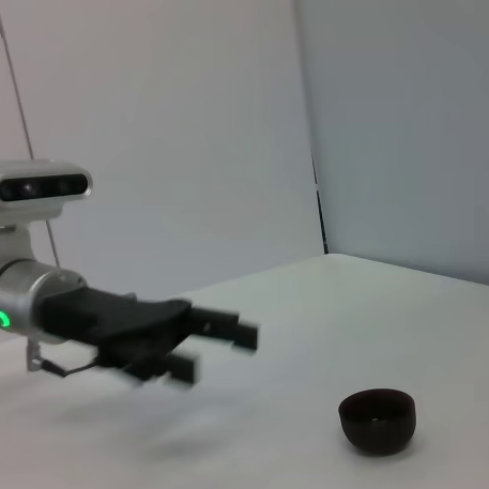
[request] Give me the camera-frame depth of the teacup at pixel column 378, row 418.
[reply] 45.7 cm
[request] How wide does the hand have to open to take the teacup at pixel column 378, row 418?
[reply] 4.9 cm
